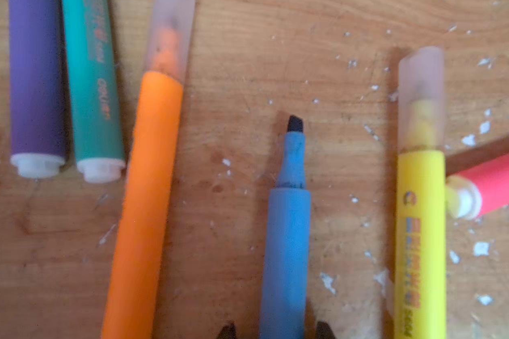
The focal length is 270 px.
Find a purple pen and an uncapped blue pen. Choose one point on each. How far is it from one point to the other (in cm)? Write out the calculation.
Purple pen: at (37, 60), depth ≈ 9.9 cm
Uncapped blue pen: at (284, 278), depth ≈ 9.0 cm
Gap in the image plane ≈ 11.5 cm
Depth gap = 9.9 - 9.0 = 0.9 cm
Straight-line distance = √(gap in the image plane² + depth gap²) = √(11.5² + 0.9²) = 11.5 cm
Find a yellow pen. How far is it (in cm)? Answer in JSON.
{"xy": [421, 286], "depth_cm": 8.9}
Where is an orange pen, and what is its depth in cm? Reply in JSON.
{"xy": [144, 220], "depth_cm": 9.3}
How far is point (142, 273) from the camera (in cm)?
9.1
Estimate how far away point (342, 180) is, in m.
0.106
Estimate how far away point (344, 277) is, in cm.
10.1
